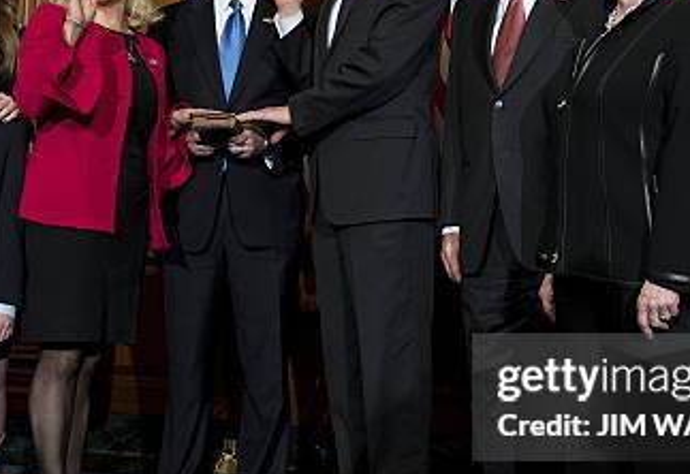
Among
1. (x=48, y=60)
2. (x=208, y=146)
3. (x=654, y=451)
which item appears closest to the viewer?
(x=654, y=451)

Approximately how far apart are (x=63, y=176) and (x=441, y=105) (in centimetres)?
143

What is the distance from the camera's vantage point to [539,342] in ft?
8.01

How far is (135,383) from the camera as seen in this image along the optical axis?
439cm

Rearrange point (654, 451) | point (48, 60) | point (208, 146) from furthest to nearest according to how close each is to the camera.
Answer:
point (208, 146) > point (48, 60) > point (654, 451)

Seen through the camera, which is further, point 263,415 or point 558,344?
point 263,415

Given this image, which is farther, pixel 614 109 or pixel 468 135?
pixel 468 135

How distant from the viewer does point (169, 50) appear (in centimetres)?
318

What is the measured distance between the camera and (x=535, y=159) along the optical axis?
242cm

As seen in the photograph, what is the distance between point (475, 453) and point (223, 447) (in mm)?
1203

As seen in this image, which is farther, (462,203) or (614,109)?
(462,203)

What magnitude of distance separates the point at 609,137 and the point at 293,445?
7.43 ft

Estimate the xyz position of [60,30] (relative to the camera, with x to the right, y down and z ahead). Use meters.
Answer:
(-0.68, -0.49, 2.54)

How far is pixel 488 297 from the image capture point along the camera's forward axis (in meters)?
2.52

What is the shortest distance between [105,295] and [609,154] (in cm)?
127

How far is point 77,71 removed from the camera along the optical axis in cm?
253

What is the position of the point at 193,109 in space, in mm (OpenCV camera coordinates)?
(-422, -354, 2943)

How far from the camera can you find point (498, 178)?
247 cm

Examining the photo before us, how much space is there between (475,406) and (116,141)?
1.12 m

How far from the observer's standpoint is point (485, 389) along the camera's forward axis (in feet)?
8.59

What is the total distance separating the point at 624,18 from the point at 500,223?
1.96 feet

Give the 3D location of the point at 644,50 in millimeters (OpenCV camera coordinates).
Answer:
(574, -359, 2022)

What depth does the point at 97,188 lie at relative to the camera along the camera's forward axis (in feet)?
8.44
